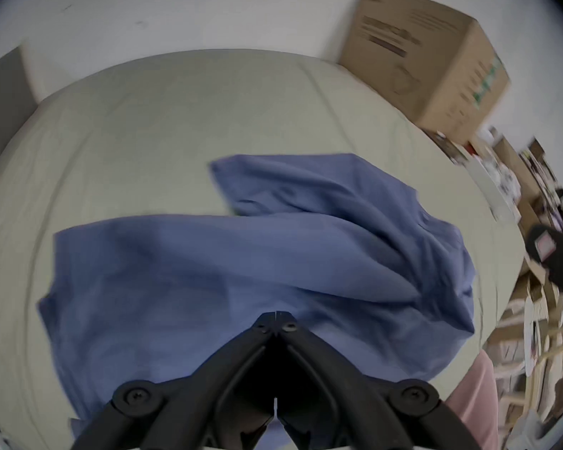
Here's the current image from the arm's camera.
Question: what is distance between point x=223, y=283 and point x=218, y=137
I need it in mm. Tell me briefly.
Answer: Looks like 214 millimeters.

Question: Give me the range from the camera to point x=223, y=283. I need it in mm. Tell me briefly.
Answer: Maybe 165 millimeters.

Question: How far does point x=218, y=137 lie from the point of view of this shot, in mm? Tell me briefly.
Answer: Somewhere near 272 millimeters.

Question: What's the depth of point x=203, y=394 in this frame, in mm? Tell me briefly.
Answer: 44 millimeters or so.

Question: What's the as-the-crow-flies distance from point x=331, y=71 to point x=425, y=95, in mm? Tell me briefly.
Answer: Looks like 381 millimeters.

